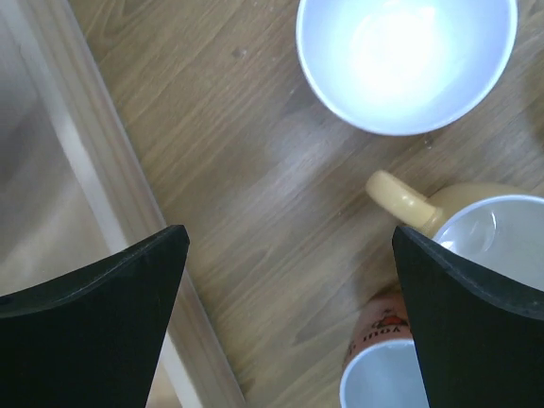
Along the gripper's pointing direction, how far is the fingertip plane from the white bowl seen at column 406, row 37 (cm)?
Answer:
14.9cm
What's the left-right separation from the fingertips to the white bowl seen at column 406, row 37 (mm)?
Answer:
right by 73mm
